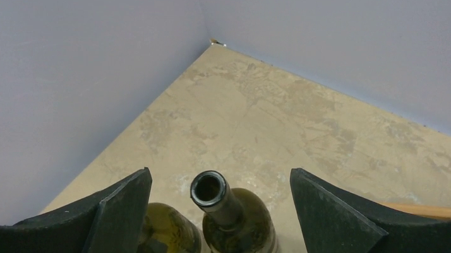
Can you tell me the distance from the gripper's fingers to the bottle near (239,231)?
Close to 14.4 cm.
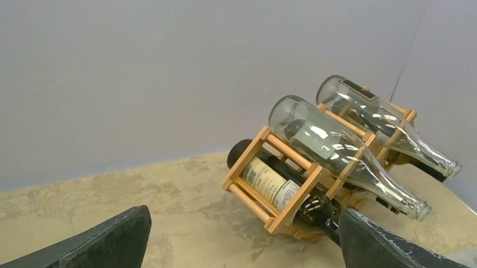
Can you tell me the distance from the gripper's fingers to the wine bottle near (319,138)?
Close to 40.9 cm.
